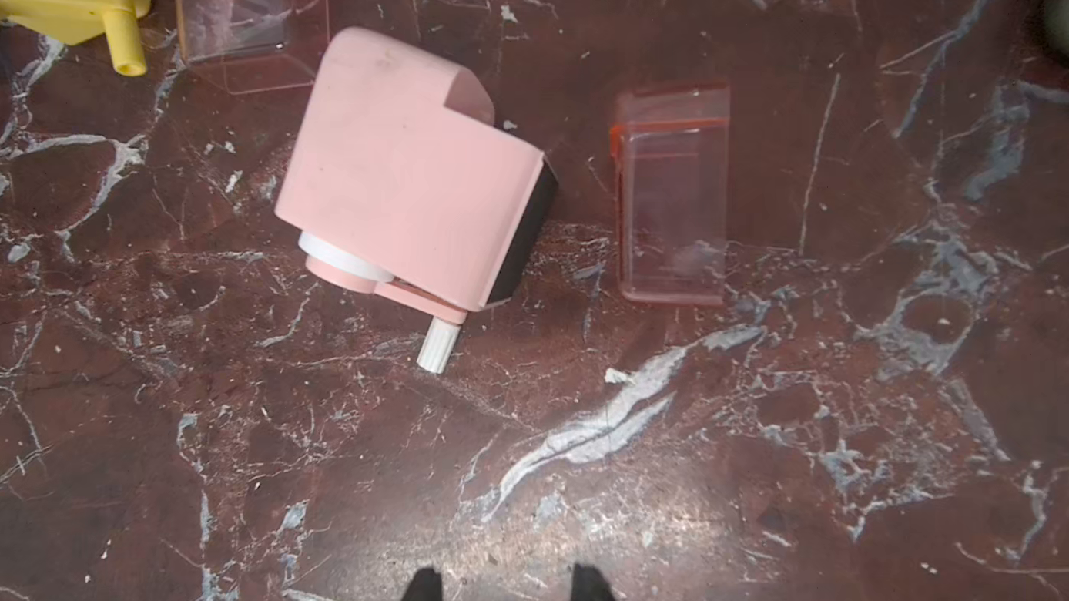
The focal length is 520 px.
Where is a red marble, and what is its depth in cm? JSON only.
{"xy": [903, 483], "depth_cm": 18.6}
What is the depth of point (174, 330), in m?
0.236
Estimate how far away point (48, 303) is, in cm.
24.7
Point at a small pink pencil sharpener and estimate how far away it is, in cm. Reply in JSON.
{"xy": [416, 197], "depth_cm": 15.7}
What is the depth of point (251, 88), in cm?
22.5
